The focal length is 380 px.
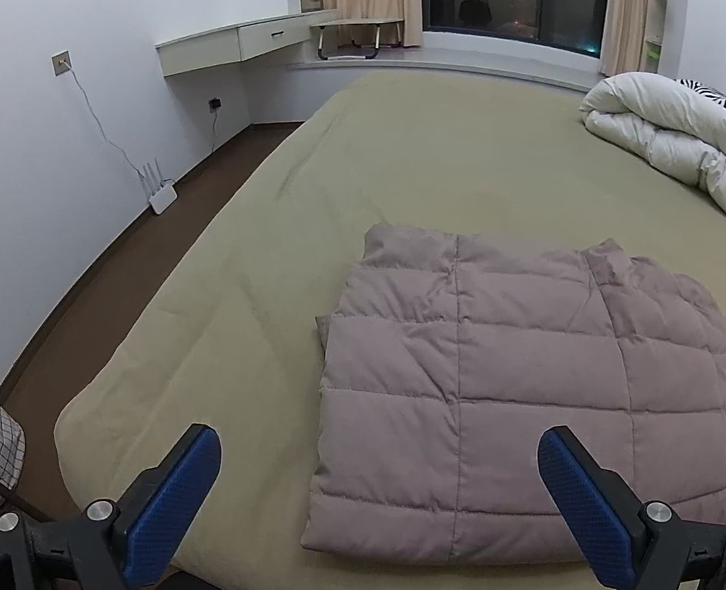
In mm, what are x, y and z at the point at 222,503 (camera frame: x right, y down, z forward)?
(-129, 184, 293)

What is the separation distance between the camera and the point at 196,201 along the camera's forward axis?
1884 millimetres

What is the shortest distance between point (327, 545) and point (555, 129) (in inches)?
43.19

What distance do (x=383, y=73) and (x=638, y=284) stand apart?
1.376 meters

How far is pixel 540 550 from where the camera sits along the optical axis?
0.663 ft

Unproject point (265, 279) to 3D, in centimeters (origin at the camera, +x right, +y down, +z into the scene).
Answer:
(-12.5, -2.1, 48.7)

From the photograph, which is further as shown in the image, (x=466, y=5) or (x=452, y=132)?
(x=466, y=5)

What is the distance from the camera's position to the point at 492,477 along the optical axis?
241mm

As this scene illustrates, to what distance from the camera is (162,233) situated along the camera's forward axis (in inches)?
67.29

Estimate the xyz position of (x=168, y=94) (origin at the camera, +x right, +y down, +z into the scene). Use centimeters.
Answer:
(-103.9, -108.0, 166.8)

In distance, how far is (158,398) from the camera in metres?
0.363

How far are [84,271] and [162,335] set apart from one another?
1.523 metres

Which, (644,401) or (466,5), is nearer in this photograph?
(644,401)

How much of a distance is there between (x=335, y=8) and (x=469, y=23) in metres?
1.087

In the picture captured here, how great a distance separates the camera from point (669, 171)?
73.9 cm

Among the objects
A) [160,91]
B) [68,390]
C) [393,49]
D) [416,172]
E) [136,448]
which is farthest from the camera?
[393,49]

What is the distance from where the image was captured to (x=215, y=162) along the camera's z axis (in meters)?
2.209

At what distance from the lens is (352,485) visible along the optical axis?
24.8 cm

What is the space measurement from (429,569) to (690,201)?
3.155ft

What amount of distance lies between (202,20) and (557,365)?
234.3 cm

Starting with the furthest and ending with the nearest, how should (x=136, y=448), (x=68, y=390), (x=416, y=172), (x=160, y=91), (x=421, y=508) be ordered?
(x=160, y=91) > (x=68, y=390) > (x=416, y=172) > (x=136, y=448) > (x=421, y=508)

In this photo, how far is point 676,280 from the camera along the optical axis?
14.14 inches

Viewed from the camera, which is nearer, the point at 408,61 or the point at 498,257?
the point at 498,257
